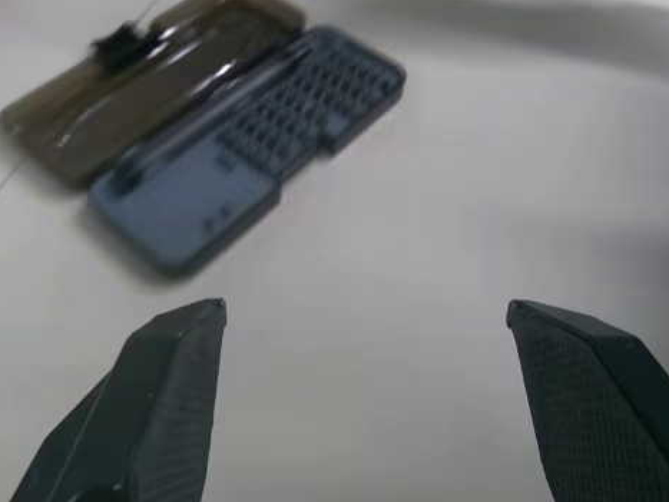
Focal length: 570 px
Query: Depth reading at the surface at (515, 314)?
(A) 10.5 centimeters
(B) 4.4 centimeters
(C) 6.8 centimeters
(D) 16.1 centimeters
Result: A
Query: In the actual world, the surface at (45, 235) is how far from the surface at (108, 63)?
(A) 2.7 centimeters
(B) 28.4 centimeters
(C) 13.0 centimeters
(D) 5.9 centimeters
Result: C
Query: Depth check: which is nearer the camera, the surface at (208, 393) or the surface at (45, 235)?
(A) the surface at (45, 235)
(B) the surface at (208, 393)
Result: B
Query: which is deeper the surface at (108, 63) or the surface at (285, 210)
(A) the surface at (285, 210)
(B) the surface at (108, 63)
Result: B
